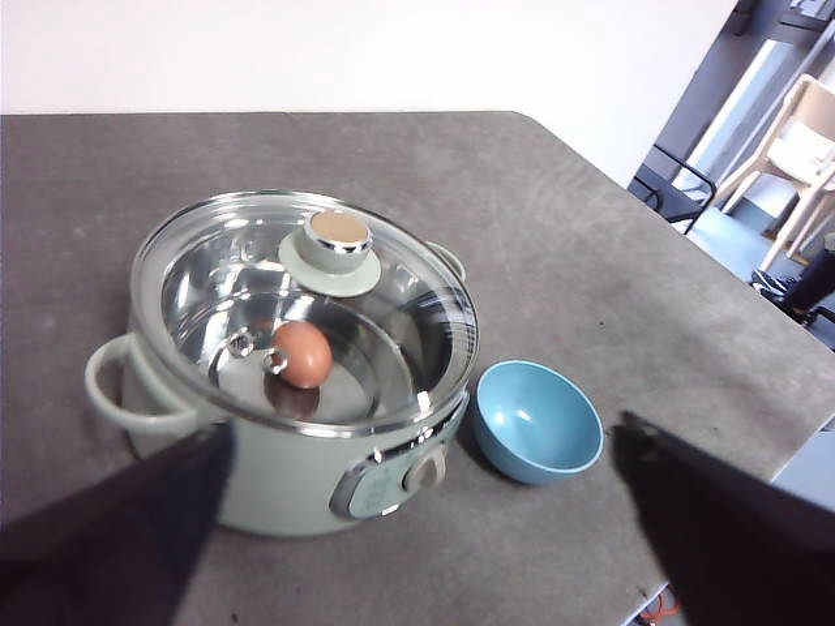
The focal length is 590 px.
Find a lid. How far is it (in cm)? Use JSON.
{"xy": [244, 264], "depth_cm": 45.4}
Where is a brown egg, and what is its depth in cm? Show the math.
Position in the image: (305, 348)
Edges: (295, 321), (312, 387)
Apparent span = √((312 − 295)² + (387 − 321)²) = 68 px
Physical span ≈ 5.3 cm
Distance = focal length × physical span / apparent span = 590 × 5.3 / 68 = 46.0 cm
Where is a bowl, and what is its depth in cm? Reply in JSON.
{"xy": [538, 424], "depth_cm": 55.1}
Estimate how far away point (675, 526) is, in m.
0.11
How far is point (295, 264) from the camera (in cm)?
38.7
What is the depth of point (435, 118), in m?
1.05
